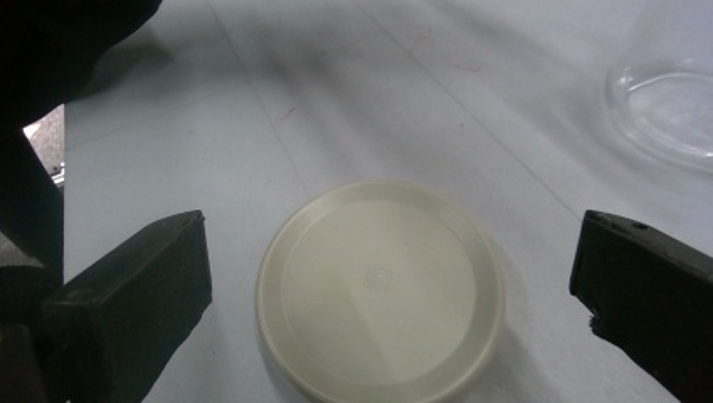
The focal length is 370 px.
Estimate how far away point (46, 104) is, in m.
0.201
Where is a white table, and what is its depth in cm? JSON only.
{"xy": [370, 108], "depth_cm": 19.3}
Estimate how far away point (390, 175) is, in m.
0.166
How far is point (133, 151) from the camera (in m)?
0.189
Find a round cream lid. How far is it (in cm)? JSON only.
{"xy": [380, 287], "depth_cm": 11.8}
